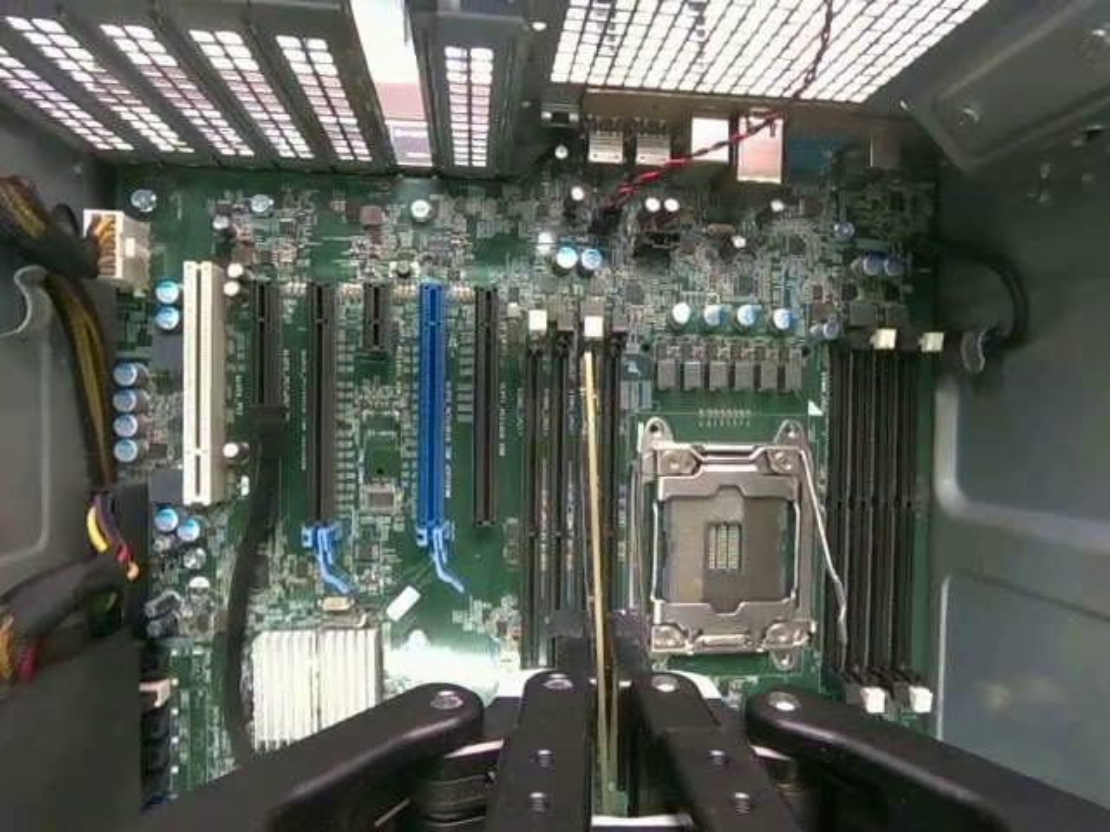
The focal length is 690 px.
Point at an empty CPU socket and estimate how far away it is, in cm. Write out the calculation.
Location: (720, 546)
Opposite edges: (722, 442), (722, 652)
Size in the image = 652 - 442 = 210 px
Real size ≈ 8.4 cm
Distance from the camera = focal length × real size / size in the image = 690 × 8.4 / 210 = 27.6 cm
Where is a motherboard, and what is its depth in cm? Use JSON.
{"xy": [373, 330], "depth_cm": 25.3}
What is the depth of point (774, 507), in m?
0.28
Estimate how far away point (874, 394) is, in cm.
28.1
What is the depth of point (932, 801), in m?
0.08
